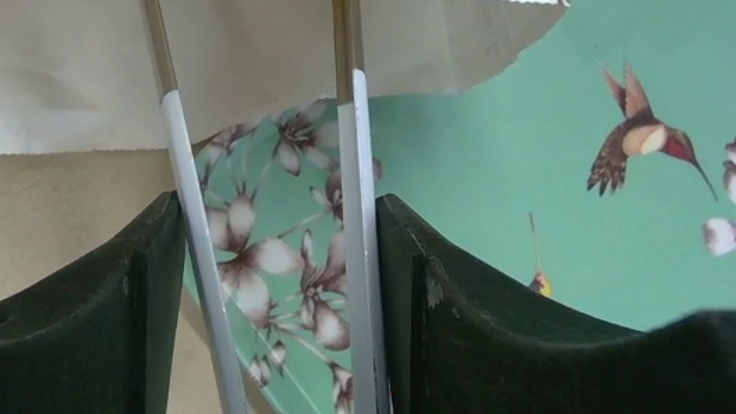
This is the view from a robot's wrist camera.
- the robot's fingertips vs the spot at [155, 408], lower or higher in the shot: Higher.
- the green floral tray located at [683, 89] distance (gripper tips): 237 mm.
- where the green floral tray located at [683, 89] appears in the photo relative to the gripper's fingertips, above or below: Above.
